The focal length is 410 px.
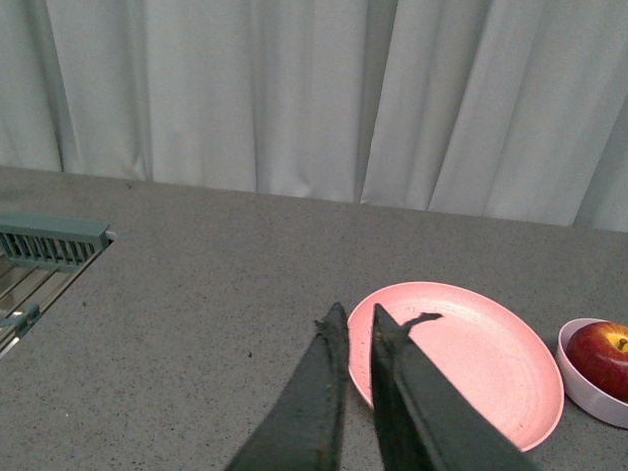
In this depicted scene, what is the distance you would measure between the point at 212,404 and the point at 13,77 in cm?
69.6

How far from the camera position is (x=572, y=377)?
0.402 metres

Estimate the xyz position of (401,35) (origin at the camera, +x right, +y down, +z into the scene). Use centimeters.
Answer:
(12.9, -29.4, 59.5)

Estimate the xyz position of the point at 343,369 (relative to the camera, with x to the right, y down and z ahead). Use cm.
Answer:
(0.6, 2.5, 7.6)

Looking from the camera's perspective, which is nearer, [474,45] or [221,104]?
[474,45]

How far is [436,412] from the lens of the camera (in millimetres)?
65

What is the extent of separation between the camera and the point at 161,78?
2.248 ft

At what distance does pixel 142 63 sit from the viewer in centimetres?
68.7

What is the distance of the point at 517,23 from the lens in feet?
1.875

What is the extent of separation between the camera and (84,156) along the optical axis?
2.573 feet

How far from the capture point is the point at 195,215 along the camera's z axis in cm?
69.4

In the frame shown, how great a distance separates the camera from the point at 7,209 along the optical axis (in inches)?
27.07

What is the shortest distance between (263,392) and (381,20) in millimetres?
552

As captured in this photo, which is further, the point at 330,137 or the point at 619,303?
the point at 330,137

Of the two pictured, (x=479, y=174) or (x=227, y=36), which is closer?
(x=227, y=36)

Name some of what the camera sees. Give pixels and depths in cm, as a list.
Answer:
- apple (610, 355): 38.6 cm
- plate (477, 353): 45.8 cm
- green slatted rack (42, 242): 65.1 cm

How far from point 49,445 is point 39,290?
32.8 centimetres

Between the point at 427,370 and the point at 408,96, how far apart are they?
0.634 metres
